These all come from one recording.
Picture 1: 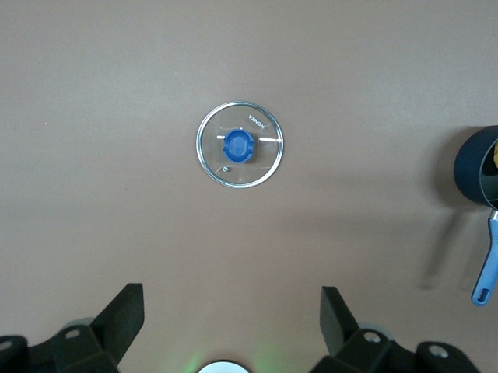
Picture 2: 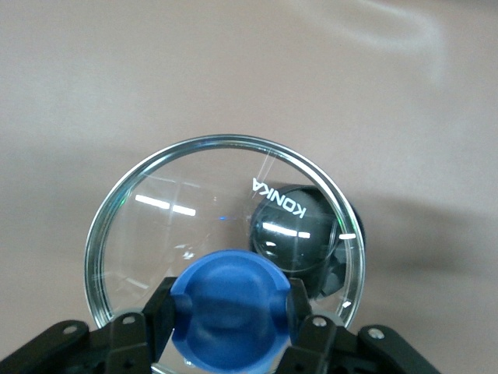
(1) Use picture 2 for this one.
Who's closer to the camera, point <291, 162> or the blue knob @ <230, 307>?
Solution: The blue knob @ <230, 307> is nearer the lens.
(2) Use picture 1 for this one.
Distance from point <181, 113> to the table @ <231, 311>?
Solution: Around 438 millimetres, point to point.
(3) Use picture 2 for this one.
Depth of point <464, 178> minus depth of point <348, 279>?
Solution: Point <464, 178> sits 321 millimetres further back.
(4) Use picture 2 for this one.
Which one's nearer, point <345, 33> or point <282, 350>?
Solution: Should be point <282, 350>.
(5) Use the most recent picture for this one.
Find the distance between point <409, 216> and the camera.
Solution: I'd estimate 515 millimetres.
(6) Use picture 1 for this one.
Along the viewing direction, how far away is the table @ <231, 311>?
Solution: 666 millimetres, roughly.
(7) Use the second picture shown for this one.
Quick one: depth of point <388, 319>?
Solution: Maybe 526 millimetres.
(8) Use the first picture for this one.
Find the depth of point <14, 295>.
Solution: 674 millimetres.
